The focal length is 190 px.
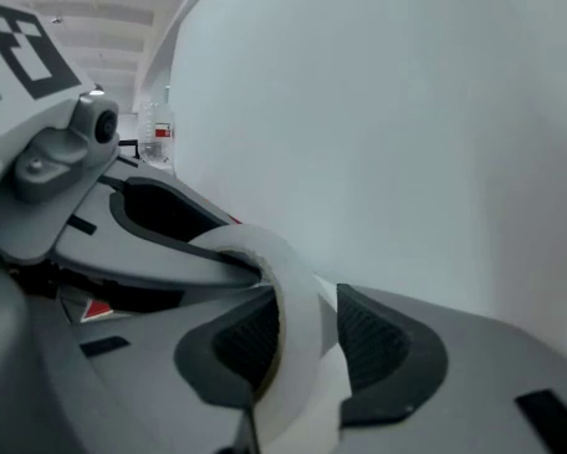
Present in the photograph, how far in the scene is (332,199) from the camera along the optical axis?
17.41 inches

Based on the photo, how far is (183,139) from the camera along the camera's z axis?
117.3 cm

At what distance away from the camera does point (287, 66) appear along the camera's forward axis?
1.386 ft

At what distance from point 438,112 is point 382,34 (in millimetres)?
215

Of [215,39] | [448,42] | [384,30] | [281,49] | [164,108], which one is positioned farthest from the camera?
[164,108]

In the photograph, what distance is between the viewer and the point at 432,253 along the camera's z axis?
308 millimetres

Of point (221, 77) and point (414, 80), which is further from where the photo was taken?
point (221, 77)

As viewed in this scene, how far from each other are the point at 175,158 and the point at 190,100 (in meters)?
0.554

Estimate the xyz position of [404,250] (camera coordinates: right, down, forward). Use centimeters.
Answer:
(25.1, 5.7, 34.8)

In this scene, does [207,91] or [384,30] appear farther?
[207,91]

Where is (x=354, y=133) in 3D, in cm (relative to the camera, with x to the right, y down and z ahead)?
(15.4, -20.1, 35.4)

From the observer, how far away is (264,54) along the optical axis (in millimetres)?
471

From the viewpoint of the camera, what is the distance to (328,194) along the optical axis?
1.465 feet

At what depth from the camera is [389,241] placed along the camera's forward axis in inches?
14.43

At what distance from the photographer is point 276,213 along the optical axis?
60.5 cm

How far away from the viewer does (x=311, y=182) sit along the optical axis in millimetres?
475

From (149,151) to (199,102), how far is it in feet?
2.533

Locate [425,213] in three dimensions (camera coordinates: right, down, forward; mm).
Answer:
(271, -18, 299)

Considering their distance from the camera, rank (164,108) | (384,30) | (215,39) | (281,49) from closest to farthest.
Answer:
(384,30) < (281,49) < (215,39) < (164,108)

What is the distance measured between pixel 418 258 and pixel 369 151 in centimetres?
24.8

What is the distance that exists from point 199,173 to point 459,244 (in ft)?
3.817

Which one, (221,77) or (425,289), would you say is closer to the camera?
(425,289)

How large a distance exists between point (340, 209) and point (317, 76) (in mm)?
345
